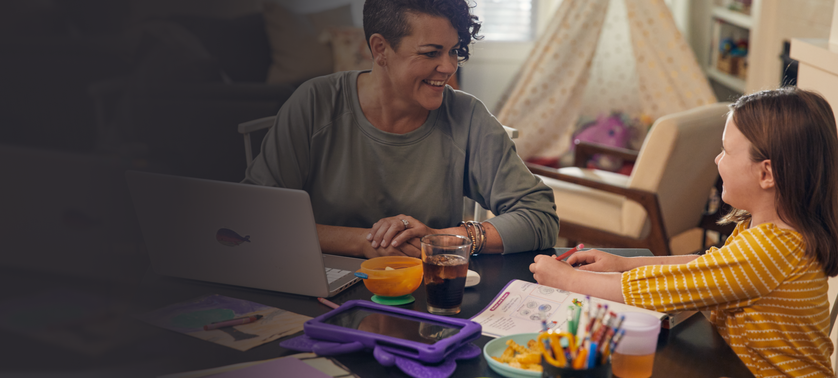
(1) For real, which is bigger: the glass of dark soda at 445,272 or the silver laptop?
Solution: The silver laptop
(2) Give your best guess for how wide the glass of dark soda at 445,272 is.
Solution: Around 0.06m
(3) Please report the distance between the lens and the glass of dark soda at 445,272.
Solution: Around 1.20m
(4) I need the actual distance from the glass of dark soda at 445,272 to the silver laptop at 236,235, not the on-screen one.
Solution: Around 0.33m
